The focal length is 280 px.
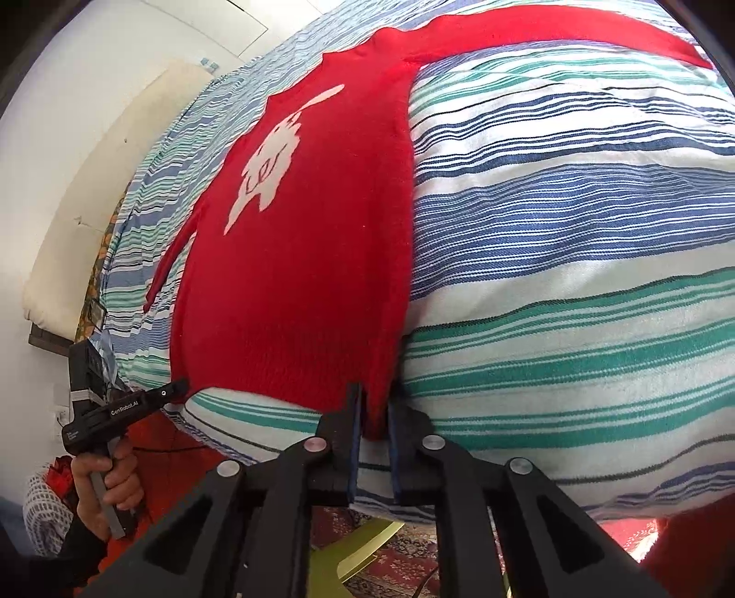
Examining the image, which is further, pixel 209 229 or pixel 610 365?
pixel 209 229

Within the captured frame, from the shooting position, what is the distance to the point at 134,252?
0.64 metres

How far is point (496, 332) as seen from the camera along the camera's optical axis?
9.0cm

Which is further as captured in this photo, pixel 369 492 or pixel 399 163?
pixel 399 163

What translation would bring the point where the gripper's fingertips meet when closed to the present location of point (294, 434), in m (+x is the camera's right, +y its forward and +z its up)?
(-0.040, 0.007, -0.026)

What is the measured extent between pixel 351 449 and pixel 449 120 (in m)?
0.18

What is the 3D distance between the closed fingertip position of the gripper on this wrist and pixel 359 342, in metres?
0.02

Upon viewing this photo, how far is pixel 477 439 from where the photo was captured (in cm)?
8.1

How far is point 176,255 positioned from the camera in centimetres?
44.6

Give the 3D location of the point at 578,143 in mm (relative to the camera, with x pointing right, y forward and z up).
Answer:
(102, 91, 83)

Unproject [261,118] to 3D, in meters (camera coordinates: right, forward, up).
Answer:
(-0.202, 0.413, 0.367)

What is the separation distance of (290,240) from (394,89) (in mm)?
165

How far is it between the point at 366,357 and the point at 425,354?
0.104 ft

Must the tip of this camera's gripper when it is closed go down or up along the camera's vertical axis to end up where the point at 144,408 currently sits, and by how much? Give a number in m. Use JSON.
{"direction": "down", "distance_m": 0.059}

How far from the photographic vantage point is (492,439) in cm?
7.9

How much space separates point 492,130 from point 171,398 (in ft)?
1.21

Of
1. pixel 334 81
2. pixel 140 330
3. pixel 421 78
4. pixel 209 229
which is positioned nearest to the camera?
pixel 421 78

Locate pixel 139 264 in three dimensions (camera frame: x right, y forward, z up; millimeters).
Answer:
(-678, 626, 147)

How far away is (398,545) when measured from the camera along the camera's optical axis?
504 millimetres

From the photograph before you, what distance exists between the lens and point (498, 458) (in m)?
0.08

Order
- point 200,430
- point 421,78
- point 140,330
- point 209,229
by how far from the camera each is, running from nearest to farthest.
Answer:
point 421,78, point 200,430, point 209,229, point 140,330

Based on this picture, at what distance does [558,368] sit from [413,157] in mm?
137

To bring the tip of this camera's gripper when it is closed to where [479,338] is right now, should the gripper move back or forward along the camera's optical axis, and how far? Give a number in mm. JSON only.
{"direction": "back", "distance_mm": 36}

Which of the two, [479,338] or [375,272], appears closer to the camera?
[479,338]

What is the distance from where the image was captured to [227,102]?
85.2 cm

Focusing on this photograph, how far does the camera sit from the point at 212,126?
781 millimetres

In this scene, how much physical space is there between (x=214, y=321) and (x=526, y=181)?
0.845ft
